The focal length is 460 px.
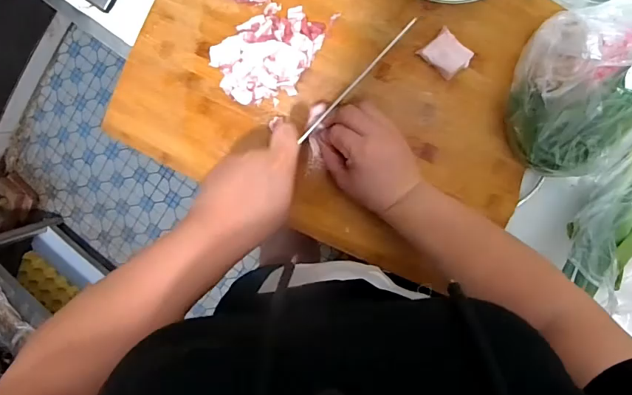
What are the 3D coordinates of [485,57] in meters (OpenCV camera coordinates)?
(0.188, -0.151, 0.462)

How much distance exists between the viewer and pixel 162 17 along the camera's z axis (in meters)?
0.466

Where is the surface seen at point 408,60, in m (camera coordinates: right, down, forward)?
(0.100, -0.146, 0.469)

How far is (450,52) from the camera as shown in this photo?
0.446m

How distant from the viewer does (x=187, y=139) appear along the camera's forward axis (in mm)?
484

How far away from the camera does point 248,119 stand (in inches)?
18.93

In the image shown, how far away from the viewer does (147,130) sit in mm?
486

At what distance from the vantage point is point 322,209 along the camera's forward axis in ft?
1.653

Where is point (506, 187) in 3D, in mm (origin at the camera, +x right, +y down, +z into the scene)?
(212, -8, 480)

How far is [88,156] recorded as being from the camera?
51.46 inches

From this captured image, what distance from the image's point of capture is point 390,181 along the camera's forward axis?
427mm

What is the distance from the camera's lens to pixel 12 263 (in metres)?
1.346
